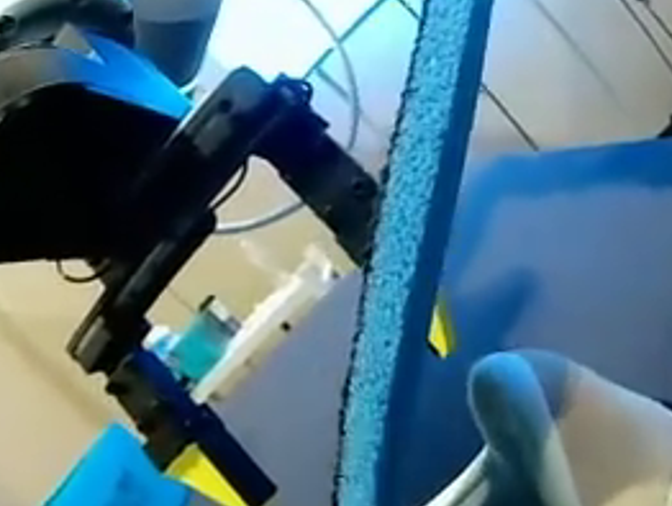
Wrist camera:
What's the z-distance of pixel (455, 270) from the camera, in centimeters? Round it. Approx. 55 centimeters.
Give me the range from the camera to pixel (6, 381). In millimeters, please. Approx. 2295 millimeters.
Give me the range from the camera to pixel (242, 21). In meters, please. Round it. Approx. 1.63 meters.
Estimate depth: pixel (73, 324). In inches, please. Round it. Approx. 99 inches.
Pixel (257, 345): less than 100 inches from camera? Yep.
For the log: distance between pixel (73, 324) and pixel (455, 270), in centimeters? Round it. Approx. 247 centimeters.
